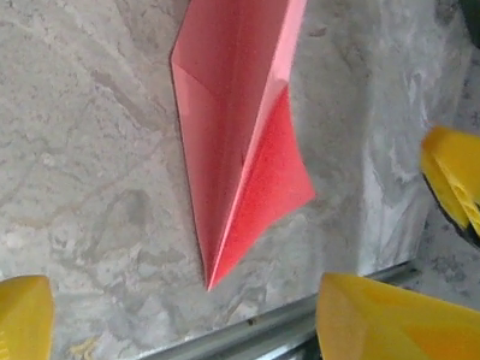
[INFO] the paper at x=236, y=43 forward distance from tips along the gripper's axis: 16.1 cm
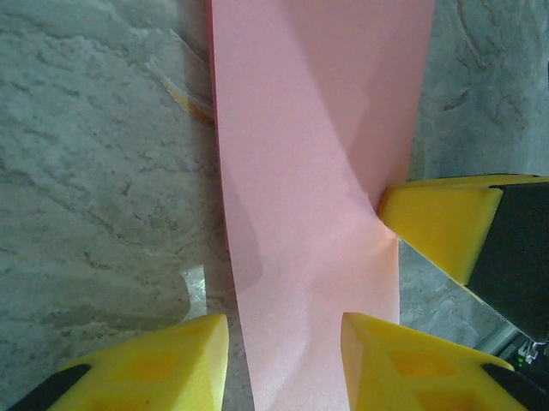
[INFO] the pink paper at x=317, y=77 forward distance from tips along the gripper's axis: 4.3 cm
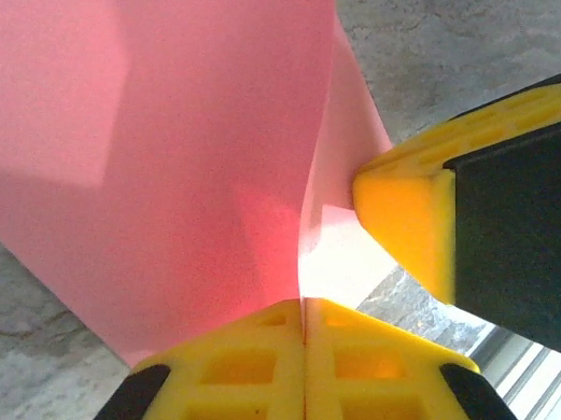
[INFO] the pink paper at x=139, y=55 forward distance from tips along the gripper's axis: 2.2 cm
